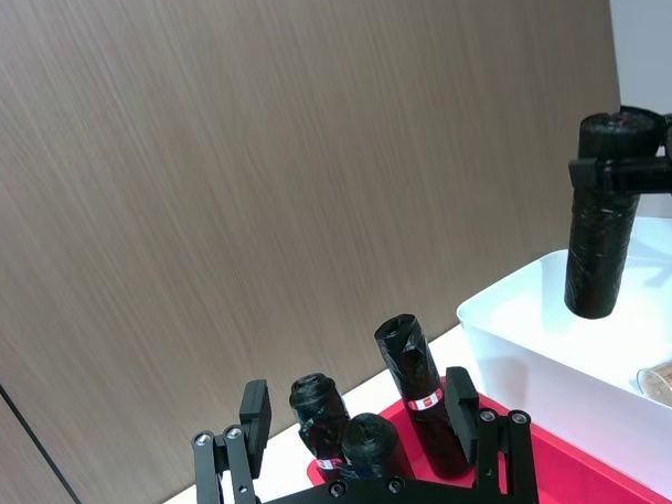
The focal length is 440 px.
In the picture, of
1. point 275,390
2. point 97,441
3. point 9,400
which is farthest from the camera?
point 275,390

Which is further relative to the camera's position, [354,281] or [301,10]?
[354,281]

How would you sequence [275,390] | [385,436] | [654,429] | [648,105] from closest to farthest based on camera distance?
[385,436]
[654,429]
[275,390]
[648,105]

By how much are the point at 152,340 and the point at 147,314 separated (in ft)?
0.099

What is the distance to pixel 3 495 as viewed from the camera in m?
0.446

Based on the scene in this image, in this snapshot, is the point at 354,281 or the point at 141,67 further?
the point at 354,281

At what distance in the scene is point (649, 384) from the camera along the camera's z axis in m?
0.445

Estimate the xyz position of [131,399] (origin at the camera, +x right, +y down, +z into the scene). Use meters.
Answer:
(-0.229, 0.166, 0.490)

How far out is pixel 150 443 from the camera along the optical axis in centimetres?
50.3

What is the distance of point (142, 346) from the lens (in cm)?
48.9

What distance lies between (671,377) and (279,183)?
18.29 inches

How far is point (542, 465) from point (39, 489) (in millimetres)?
500

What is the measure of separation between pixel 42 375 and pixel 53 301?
7.8 cm

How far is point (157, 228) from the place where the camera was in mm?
481

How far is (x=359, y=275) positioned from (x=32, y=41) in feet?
1.442

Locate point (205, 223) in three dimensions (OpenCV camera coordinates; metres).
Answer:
(-0.150, -0.033, 0.503)

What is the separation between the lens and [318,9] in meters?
0.522

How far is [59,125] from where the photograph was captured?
1.416 feet

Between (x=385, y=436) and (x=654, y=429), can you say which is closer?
(x=385, y=436)

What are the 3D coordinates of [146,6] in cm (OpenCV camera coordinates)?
(-19.9, -25.8, 44.9)

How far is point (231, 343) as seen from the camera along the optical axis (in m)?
0.532

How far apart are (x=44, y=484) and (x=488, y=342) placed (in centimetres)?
48.8

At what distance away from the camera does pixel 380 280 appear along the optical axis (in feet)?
2.007
